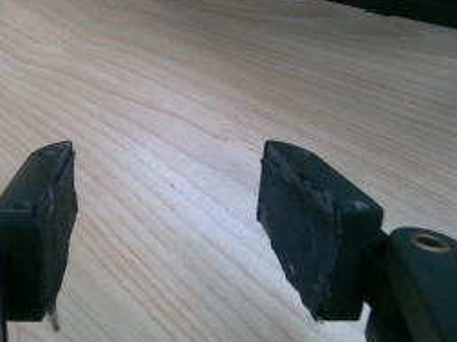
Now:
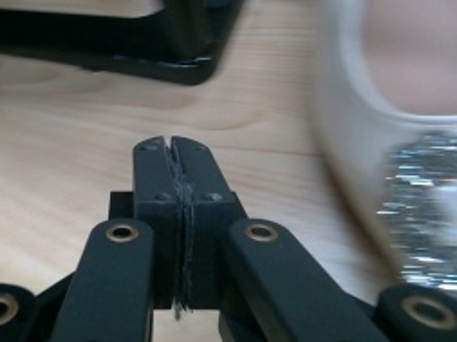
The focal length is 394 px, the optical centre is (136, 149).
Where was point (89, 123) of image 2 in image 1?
[386, 67]
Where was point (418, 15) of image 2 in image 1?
out of view
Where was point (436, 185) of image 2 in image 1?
out of view
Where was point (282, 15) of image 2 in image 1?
out of view
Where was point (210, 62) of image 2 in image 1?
out of view
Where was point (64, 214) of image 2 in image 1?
[362, 153]
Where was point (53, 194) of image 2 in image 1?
[345, 130]
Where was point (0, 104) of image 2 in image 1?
[260, 32]
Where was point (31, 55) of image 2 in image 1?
out of view
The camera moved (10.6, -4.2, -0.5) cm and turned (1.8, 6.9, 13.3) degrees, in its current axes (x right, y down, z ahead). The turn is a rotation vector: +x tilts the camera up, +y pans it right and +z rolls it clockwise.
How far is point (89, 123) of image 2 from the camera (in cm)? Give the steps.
Match in image 1: (386, 67)
Lens distortion: small
With the camera's turn undone = (386, 67) rotated by (-1.8, -6.9, -13.3) degrees = (301, 38)
Disparity in x = 301 − 89 = 212 px
Pixels from centre = 301 − 136 = 165 px
Depth = (focal length × move right − pixels from centre × move ahead) ÷ disparity = (394 × 10.6 − 165 × (-0.5)) ÷ 212 = (4176.4 − (-82.5)) ÷ 212 = 4258.9 ÷ 212 = 20.1 cm
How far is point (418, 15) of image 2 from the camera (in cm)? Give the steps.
Match in image 1: out of view, so can't triangulate
Depth by eye ≈ 16.6 cm
